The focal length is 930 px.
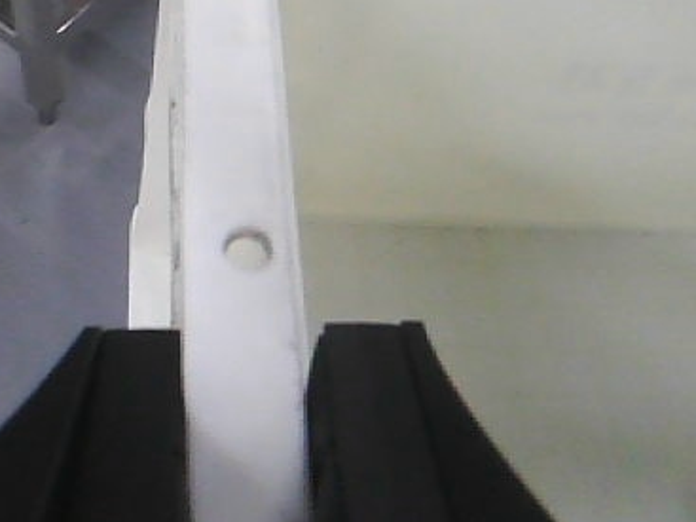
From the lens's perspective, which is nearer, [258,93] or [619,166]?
[258,93]

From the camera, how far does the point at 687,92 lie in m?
0.33

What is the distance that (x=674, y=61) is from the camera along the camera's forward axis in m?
0.31

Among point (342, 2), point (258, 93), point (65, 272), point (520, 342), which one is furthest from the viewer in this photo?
point (65, 272)

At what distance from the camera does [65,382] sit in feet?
0.32

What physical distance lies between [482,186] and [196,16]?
247 mm

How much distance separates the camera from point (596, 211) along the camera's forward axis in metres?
0.40

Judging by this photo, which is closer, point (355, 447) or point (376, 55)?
point (355, 447)

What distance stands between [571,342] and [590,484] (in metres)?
0.05

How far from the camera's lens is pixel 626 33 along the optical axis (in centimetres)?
29.8

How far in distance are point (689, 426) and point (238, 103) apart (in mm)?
295

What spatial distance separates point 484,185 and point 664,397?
10.4cm

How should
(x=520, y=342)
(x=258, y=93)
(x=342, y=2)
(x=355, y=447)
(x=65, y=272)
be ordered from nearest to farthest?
(x=355, y=447)
(x=258, y=93)
(x=342, y=2)
(x=520, y=342)
(x=65, y=272)

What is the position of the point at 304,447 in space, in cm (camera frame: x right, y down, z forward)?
(-0.5, 2.0, 10.3)

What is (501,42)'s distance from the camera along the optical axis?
0.30m

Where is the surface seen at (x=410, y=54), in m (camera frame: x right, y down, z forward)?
(0.020, -0.066, 0.298)

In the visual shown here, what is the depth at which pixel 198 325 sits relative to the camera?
112 mm

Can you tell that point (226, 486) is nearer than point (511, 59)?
Yes

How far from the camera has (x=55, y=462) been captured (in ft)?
0.27

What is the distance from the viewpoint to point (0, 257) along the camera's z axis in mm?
1189

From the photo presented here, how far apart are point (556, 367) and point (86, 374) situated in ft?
0.98

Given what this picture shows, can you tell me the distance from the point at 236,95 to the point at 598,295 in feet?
0.95

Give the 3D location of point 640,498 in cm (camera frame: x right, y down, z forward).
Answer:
(10.2, 8.2, 35.8)
